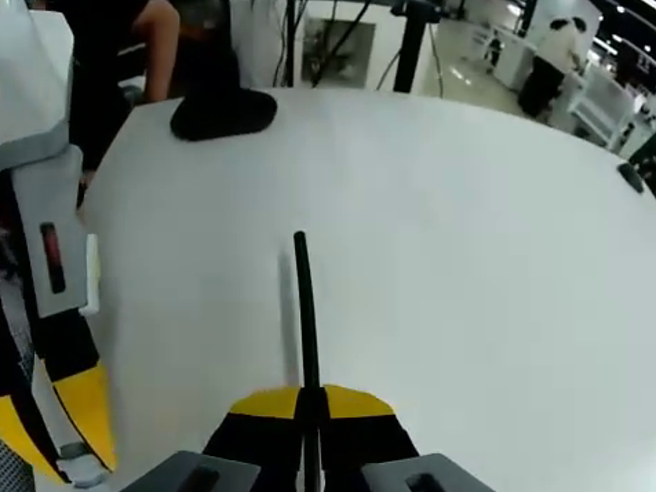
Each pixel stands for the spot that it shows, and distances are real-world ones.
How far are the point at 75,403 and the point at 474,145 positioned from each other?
1.256 feet

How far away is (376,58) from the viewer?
144.5 cm

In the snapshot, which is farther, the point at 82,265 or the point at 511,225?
the point at 511,225

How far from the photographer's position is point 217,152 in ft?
0.741

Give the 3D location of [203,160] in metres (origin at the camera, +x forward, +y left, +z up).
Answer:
(0.218, 0.102, 0.071)

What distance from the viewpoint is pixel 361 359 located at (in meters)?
0.141

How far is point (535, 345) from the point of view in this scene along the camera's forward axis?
15.3 centimetres

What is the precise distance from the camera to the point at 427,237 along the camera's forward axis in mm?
195

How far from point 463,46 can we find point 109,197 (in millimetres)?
4916

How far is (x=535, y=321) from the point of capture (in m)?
0.164

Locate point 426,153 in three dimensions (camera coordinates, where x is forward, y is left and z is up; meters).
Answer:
(0.259, -0.095, 0.087)

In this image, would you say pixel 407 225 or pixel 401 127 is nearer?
pixel 407 225

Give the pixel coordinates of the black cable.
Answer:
[305,301]

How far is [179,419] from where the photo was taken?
0.109 metres

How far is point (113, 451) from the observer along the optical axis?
0.234 ft

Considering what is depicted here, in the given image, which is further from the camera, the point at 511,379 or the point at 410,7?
the point at 410,7

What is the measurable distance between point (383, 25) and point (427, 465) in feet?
5.754

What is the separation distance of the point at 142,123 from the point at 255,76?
1.263 m
